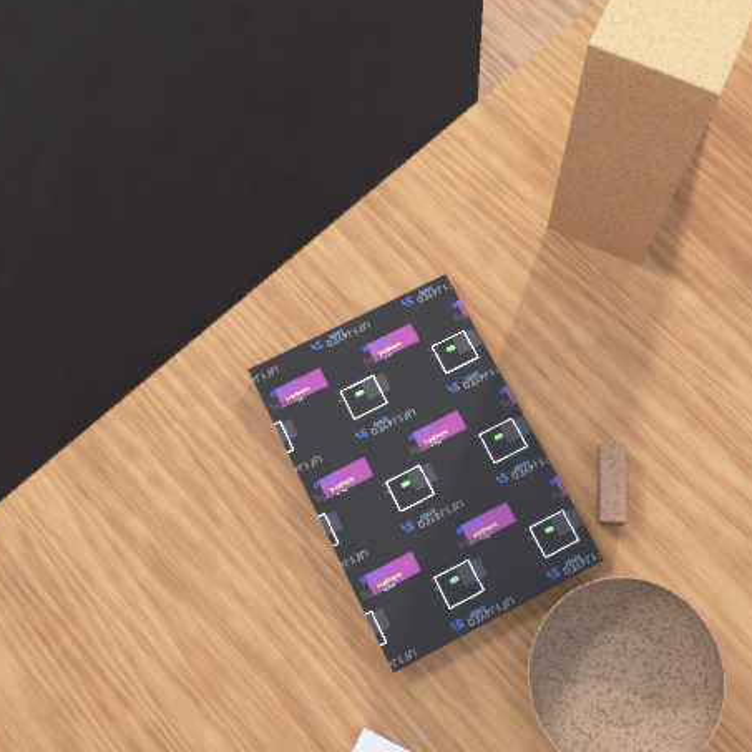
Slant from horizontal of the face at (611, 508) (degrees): 0
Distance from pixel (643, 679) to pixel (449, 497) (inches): 7.1
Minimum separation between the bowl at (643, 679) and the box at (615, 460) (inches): 1.6
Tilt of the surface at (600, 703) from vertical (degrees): 90
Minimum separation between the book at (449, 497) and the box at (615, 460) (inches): 0.4
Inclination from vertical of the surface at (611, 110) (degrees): 0
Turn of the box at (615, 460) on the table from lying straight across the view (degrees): 86
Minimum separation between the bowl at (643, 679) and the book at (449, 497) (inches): 0.6
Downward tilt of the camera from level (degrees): 74
